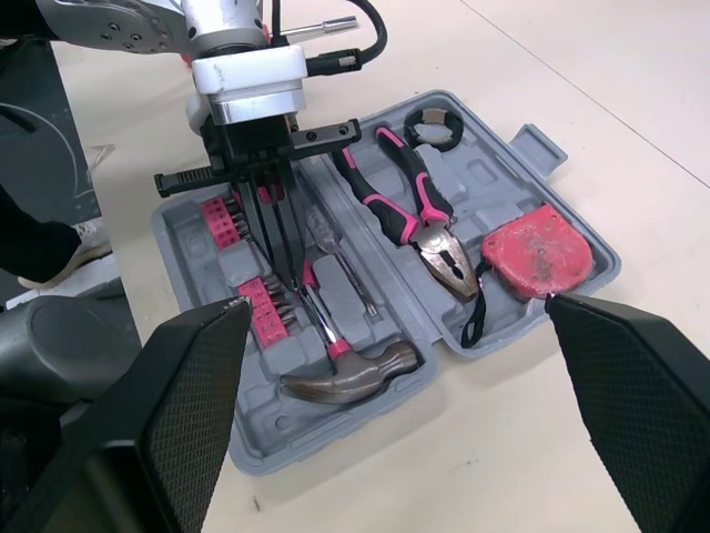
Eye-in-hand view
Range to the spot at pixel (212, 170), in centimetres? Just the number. 24.5
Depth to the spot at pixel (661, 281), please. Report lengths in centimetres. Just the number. 26.4
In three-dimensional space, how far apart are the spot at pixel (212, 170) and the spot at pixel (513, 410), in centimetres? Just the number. 21.0
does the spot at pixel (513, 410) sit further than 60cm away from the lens No.
